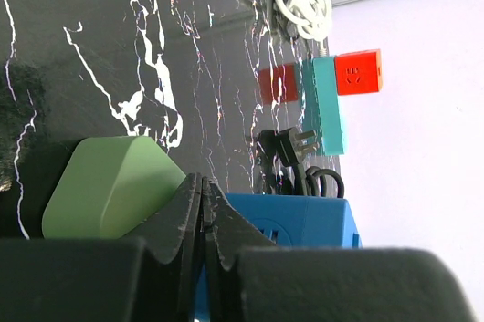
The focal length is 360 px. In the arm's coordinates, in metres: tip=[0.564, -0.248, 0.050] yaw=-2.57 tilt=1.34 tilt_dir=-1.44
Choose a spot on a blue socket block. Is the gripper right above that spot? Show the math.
Blue socket block: pixel (295, 221)
Where the gripper would land: (129, 188)
Offset right in the image ≈ 0.017 m
Offset up in the image ≈ -0.014 m
Image right, in the arm's axes = (cos(yaw), sin(yaw)) = (cos(-2.57), sin(-2.57)) = (-0.841, -0.541)
Image up, in the arm's axes = (-sin(yaw), cos(yaw)) = (0.541, -0.841)
Move = offset right * image right + offset up * image up = 0.017 * (-0.841, -0.541) + (-0.014) * (0.541, -0.841) = (-0.022, 0.003) m
New position = tip + move = (0.564, -0.248) + (-0.022, 0.003) = (0.542, -0.245) m
Distance to move = sqrt((-0.022)^2 + 0.003^2) = 0.022 m
Lined up (within 0.02 m)? 0.022 >= 0.02, so no
